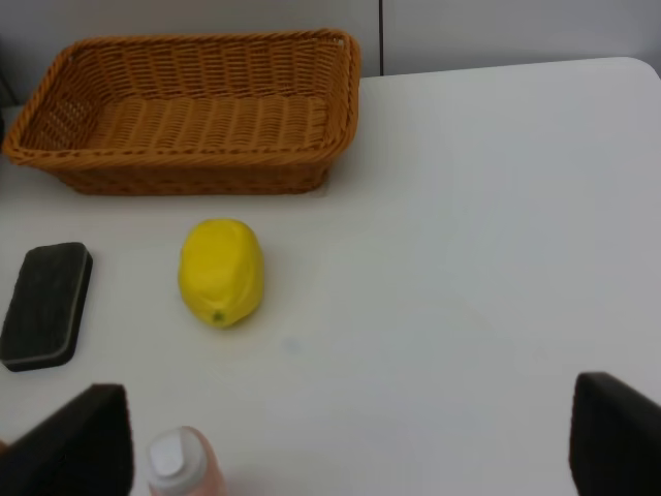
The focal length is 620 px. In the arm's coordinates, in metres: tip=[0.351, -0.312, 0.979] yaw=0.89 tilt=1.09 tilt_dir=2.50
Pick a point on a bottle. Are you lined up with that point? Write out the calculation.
Bottle: at (184, 469)
Going straight down, the gripper lands: below the image
Offset right in the image ≈ -0.078 m
Offset up in the image ≈ 0.050 m
Image right, in the arm's axes = (cos(yaw), sin(yaw)) = (cos(0.89), sin(0.89)) = (0.629, 0.777)
Image up, in the arm's axes = (-sin(yaw), cos(yaw)) = (-0.777, 0.629)
Move = offset right × image right + offset up × image up = -0.078 × (0.629, 0.777) + 0.050 × (-0.777, 0.629) = (-0.088, -0.029) m
Target = tip + move = (0.351, -0.312) + (-0.088, -0.029) = (0.263, -0.341) m
Length of the move = √((-0.088)² + (-0.029)²) = 0.093 m
Lined up (within 0.02 m)? 0.093 ≥ 0.02, so no
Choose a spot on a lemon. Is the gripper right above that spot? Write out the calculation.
Lemon: at (221, 268)
Going straight down, the gripper lands: below the image
Offset right in the image ≈ -0.091 m
Offset up in the image ≈ 0.209 m
Image right, in the arm's axes = (cos(yaw), sin(yaw)) = (cos(0.89), sin(0.89)) = (0.629, 0.777)
Image up, in the arm's axes = (-sin(yaw), cos(yaw)) = (-0.777, 0.629)
Move = offset right × image right + offset up × image up = -0.091 × (0.629, 0.777) + 0.209 × (-0.777, 0.629) = (-0.220, 0.061) m
Target = tip + move = (0.351, -0.312) + (-0.220, 0.061) = (0.131, -0.251) m
Length of the move = √((-0.220)² + 0.061²) = 0.228 m
Lined up (within 0.02 m)? 0.228 ≥ 0.02, so no
